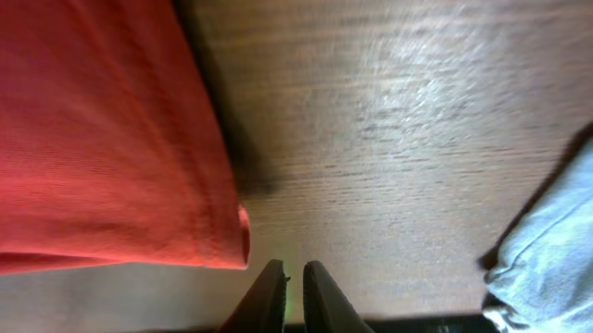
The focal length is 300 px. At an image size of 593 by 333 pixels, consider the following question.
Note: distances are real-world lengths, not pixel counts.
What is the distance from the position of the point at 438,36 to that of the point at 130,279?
180 mm

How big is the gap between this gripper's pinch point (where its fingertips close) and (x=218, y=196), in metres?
0.034

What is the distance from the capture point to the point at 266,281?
0.249 feet

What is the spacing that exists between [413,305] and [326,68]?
234 millimetres

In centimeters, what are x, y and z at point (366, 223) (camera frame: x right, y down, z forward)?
(2.9, 2.3, 11.9)

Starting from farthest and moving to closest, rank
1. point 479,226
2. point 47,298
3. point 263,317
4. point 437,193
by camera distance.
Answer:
point 47,298 → point 479,226 → point 437,193 → point 263,317

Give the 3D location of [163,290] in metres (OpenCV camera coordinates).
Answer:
(-0.079, 0.076, 0.181)

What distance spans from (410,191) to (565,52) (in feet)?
0.178

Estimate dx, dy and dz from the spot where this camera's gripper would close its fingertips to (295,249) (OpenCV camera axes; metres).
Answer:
(0.001, 0.003, 0.042)

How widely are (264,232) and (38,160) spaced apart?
3.01 inches

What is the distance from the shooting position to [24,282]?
15.8cm

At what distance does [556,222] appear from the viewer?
0.368 feet

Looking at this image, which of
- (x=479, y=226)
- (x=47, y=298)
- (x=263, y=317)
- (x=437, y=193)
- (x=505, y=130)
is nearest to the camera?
(x=263, y=317)

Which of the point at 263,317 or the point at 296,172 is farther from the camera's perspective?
the point at 296,172

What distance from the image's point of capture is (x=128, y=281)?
0.538 ft

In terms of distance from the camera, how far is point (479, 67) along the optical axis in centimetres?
6.4

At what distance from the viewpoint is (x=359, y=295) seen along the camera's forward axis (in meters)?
0.204

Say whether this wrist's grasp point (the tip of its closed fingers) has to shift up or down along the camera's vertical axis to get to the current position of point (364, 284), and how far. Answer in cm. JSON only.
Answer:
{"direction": "down", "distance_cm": 3.8}

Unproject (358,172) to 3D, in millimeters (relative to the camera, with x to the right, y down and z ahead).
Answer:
(20, 2, 92)

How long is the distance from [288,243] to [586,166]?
104 millimetres

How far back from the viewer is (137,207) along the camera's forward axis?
94 millimetres

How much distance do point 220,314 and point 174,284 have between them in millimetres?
76

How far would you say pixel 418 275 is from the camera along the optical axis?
0.174 meters

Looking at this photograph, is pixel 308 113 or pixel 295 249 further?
pixel 295 249

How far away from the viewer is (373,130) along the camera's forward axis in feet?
0.256

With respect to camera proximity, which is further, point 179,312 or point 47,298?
point 179,312

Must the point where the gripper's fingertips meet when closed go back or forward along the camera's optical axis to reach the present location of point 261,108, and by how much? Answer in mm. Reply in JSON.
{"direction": "back", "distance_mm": 24}
